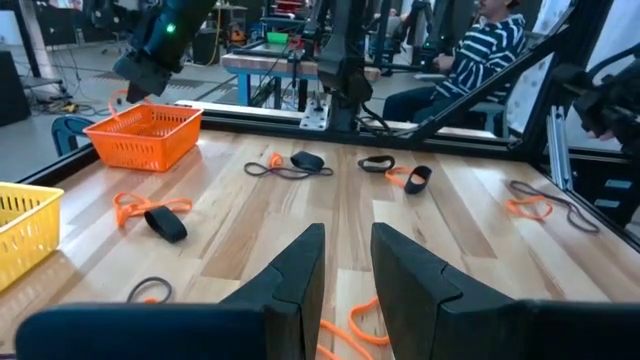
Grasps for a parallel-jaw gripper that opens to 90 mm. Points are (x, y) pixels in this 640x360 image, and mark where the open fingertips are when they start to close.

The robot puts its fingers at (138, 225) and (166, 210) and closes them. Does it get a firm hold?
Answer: Yes

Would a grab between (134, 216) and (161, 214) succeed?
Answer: No

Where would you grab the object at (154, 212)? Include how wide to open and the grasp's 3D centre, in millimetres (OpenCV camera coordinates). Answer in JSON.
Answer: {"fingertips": [[135, 231], [175, 209]], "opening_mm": 51, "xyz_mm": [-181, 41, 353]}

